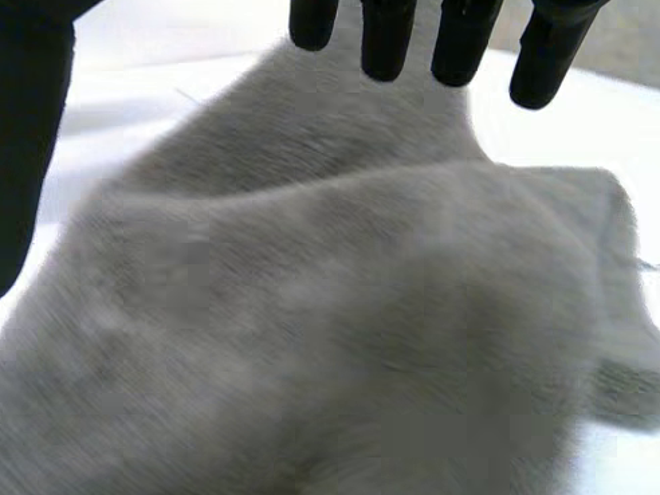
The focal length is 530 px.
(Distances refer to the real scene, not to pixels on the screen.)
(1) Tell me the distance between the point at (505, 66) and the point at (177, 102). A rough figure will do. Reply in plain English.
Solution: Going straight from the point at (505, 66) to the point at (177, 102) covers 46 cm.
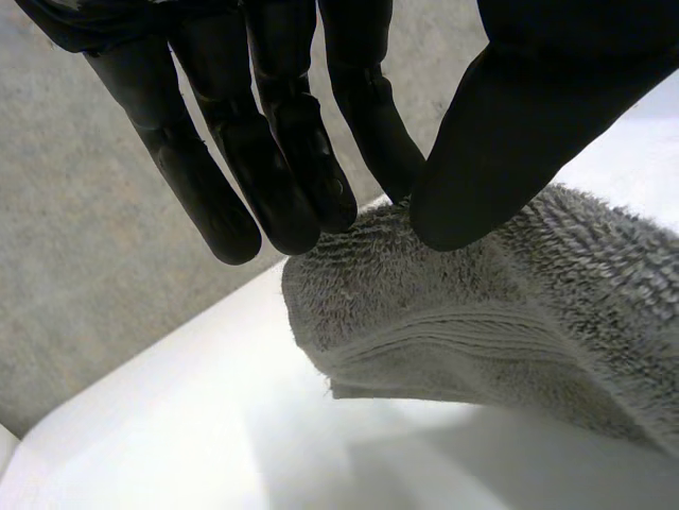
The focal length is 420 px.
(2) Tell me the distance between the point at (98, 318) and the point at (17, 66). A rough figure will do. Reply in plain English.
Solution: Going straight from the point at (98, 318) to the point at (17, 66) covers 31 cm.
